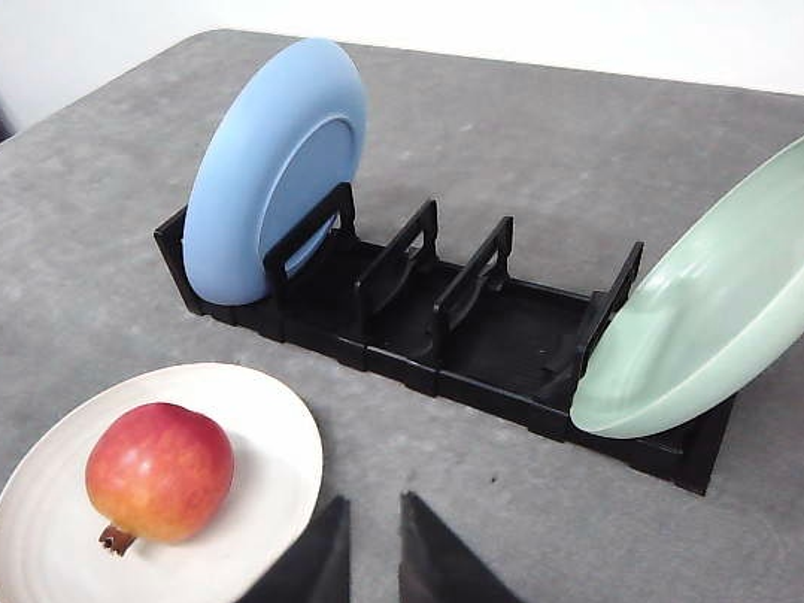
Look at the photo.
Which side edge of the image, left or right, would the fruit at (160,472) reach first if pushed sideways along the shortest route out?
left
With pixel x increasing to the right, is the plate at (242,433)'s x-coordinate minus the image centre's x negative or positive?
negative
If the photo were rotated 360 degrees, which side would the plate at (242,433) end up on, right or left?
left
